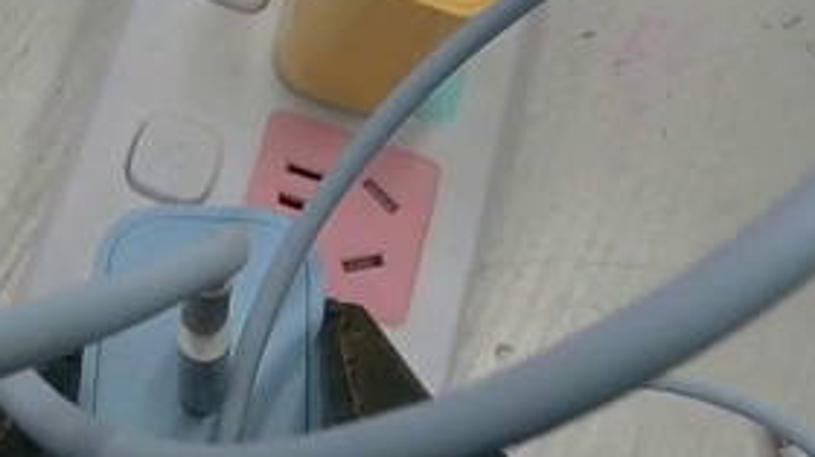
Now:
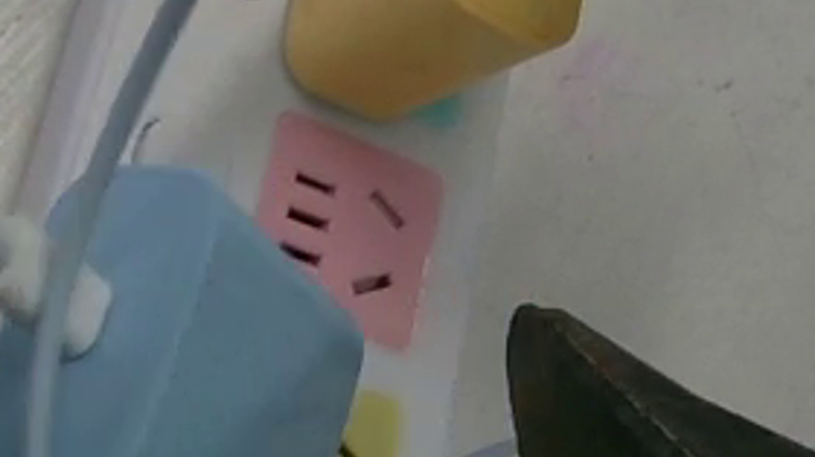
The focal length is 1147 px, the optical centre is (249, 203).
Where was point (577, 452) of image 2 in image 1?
on the gripper
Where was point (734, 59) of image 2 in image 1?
out of view
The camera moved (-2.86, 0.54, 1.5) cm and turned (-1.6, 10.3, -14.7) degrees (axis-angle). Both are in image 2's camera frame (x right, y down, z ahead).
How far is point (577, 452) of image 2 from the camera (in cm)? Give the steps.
In image 1: it moves with the camera, so can't triangulate
Estimated depth ≈ 12.0 cm
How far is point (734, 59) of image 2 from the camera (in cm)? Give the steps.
In image 1: out of view, so can't triangulate
Estimated depth ≈ 29.1 cm
